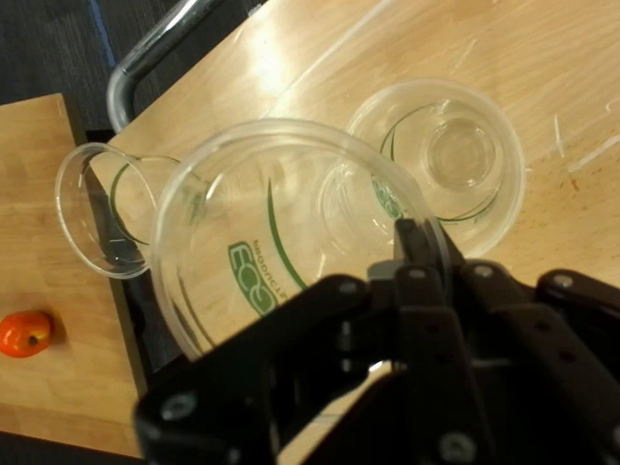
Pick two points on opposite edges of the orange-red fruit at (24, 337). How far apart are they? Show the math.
Real span ≈ 7.3 cm
Opposite edges: (22, 311), (26, 357)
Apparent span = √((26 - 22)² + (357 - 311)²) = 46 px
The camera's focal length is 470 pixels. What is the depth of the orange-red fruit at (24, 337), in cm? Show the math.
Distance from the camera = focal length · real span / apparent span = 470 · 7.3 / 46 = 74.6 cm
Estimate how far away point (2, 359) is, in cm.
88.6
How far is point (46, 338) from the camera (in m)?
0.781
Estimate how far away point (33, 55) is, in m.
1.698
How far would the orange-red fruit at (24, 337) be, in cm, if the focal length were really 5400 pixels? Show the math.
Distance from the camera = focal length · real span / apparent span = 5400 · 7.3 / 46 = 857.0 cm
